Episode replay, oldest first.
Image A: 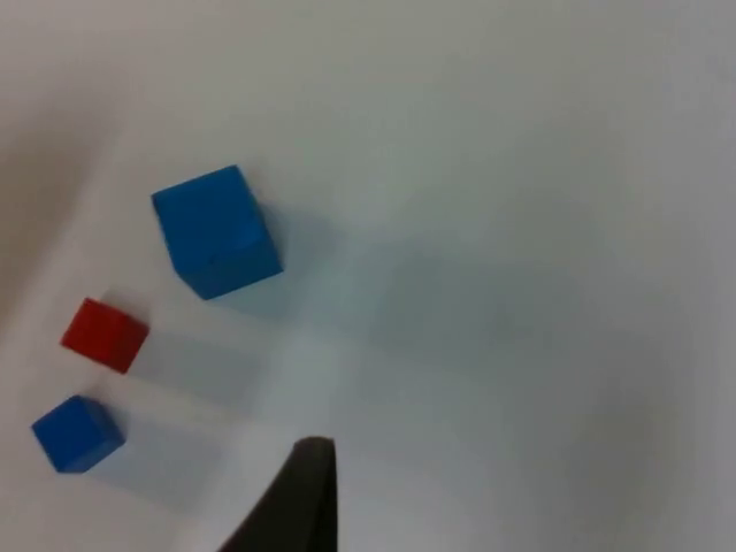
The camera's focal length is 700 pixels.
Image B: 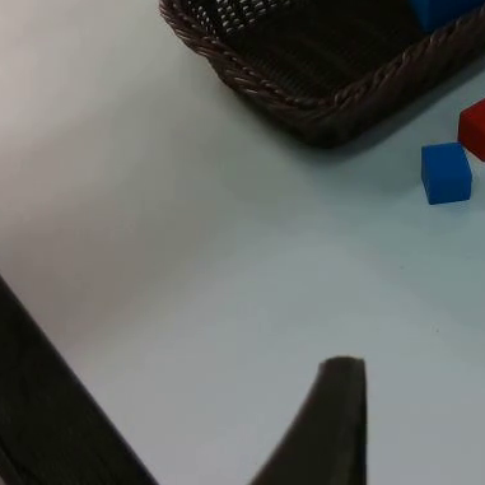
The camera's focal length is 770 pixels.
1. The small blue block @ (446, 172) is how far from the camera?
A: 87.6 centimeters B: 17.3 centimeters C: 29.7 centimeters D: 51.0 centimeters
D
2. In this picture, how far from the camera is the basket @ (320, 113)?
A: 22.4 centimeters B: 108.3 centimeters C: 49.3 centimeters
C
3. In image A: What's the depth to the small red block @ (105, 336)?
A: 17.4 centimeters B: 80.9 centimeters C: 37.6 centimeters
C
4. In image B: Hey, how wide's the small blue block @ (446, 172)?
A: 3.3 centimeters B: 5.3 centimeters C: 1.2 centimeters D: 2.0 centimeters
A
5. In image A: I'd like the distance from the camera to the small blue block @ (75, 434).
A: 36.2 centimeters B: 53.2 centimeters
A
